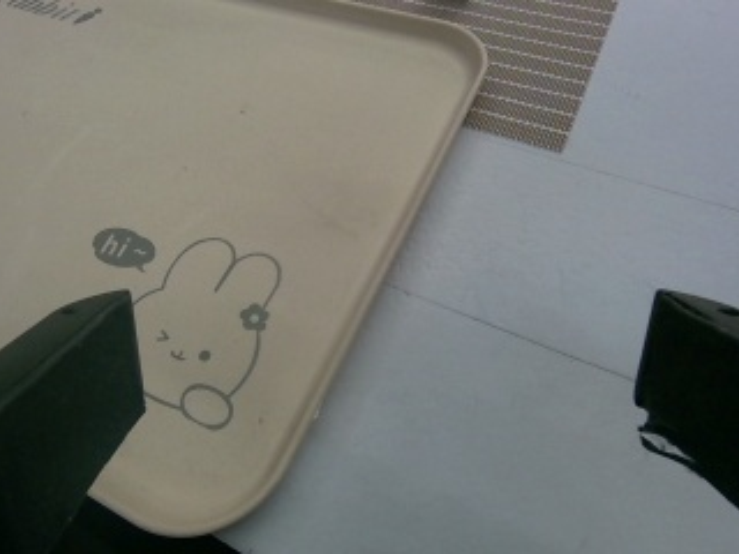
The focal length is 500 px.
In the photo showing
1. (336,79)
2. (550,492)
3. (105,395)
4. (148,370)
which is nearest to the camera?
(105,395)

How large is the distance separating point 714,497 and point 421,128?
0.598 feet

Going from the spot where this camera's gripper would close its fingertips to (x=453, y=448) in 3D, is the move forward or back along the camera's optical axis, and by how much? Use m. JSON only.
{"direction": "forward", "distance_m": 0.058}

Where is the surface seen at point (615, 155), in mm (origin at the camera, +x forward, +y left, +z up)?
(234, -111, 55)

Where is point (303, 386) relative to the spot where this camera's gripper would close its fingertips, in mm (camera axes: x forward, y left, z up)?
(68, 26, -33)

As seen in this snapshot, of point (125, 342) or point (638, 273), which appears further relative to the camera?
point (638, 273)

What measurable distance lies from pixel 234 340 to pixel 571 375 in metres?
0.124

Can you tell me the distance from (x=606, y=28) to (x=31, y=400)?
0.318 metres

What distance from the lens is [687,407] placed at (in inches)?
3.39

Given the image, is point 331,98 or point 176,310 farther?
point 331,98

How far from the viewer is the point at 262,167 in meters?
0.236

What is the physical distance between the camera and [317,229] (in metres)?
0.216

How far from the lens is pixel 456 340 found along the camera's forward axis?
191mm

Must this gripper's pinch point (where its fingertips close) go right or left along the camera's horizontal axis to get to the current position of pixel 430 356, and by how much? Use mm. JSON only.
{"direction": "right", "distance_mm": 20}

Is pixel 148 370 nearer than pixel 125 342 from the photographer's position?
No

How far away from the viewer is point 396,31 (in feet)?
0.905

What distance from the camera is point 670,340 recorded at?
0.089 meters

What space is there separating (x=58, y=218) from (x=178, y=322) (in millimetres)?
88

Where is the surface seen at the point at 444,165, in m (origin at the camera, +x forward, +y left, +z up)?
(0.235, -0.034, 0.052)

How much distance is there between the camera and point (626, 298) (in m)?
0.198

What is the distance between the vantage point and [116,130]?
25.3 centimetres

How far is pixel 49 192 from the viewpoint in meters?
0.233

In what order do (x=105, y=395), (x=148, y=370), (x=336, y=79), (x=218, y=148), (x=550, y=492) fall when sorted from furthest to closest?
(x=336, y=79)
(x=218, y=148)
(x=148, y=370)
(x=550, y=492)
(x=105, y=395)

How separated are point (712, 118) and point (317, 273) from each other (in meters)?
0.200

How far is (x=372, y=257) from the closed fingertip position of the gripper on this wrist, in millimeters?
96

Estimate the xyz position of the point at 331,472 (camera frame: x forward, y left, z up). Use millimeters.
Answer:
(168, 13, -65)

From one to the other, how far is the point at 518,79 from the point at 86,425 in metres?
0.256
